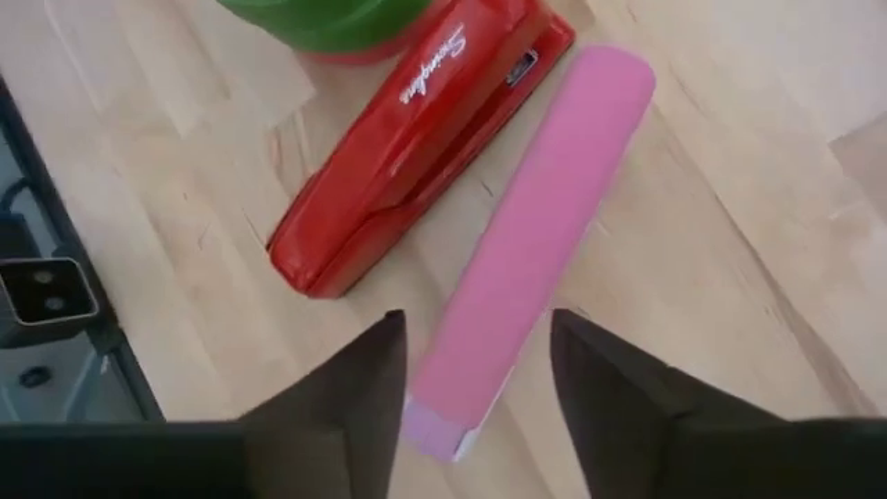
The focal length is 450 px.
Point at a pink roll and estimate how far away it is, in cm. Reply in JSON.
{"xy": [559, 185], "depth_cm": 15.0}
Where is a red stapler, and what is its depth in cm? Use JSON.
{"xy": [463, 81], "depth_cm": 17.4}
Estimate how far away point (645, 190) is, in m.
0.212
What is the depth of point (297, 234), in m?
0.206
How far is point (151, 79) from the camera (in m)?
0.282
